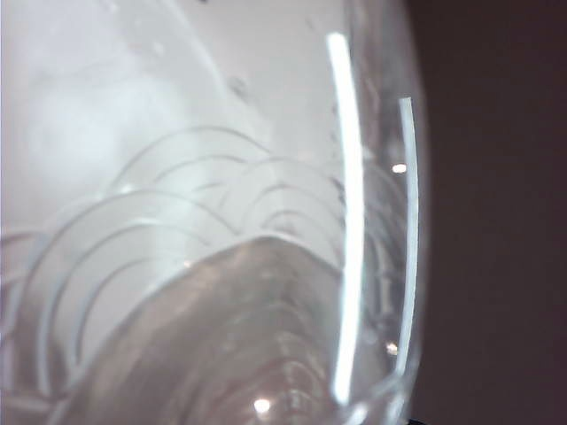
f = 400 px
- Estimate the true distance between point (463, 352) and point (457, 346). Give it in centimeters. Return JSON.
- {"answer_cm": 1.0}
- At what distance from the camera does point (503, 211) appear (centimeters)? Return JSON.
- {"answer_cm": 47.1}
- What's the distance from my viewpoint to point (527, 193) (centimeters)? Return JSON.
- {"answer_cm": 45.6}
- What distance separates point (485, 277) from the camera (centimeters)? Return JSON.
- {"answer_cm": 49.0}
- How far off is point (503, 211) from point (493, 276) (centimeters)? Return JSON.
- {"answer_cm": 8.0}
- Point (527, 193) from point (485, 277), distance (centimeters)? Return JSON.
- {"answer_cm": 11.1}
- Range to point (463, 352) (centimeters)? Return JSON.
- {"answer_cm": 51.4}
